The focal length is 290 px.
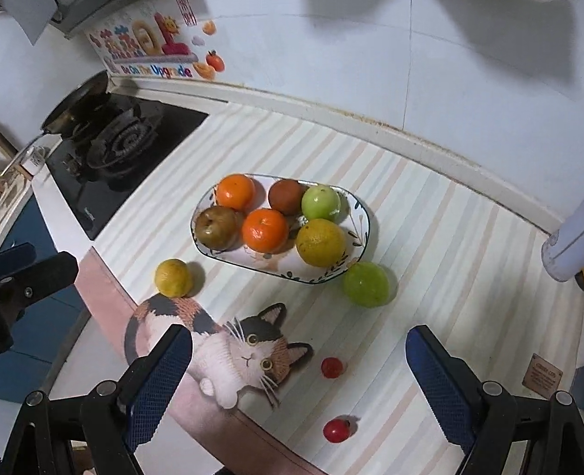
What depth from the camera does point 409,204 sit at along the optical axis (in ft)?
1.374

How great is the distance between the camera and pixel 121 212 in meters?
0.535

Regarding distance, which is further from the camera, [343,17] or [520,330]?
[343,17]

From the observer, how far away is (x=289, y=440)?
291 mm

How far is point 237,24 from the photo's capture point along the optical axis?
0.428 meters

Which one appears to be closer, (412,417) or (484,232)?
(412,417)

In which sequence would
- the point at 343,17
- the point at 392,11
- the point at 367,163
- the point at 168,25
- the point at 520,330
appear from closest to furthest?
the point at 392,11
the point at 520,330
the point at 343,17
the point at 367,163
the point at 168,25

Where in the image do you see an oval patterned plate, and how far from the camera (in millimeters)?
(364, 230), 383 millimeters

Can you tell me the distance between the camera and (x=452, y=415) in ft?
0.218

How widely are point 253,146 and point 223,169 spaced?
0.074 meters

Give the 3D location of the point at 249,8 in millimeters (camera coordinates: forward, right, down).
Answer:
(379, -76, -398)

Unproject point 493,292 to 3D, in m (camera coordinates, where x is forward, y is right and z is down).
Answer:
(0.327, 0.282, 0.075)

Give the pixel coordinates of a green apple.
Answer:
(366, 284)

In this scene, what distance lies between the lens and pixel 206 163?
54.7 centimetres

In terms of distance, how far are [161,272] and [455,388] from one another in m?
0.392

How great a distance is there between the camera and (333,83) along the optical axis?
0.443 metres

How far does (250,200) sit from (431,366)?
1.238 ft

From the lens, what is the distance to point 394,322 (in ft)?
1.118

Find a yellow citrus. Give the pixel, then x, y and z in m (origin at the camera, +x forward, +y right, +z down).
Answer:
(173, 277), at (0.378, -0.167, 0.055)

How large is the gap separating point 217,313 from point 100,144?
1.959 feet
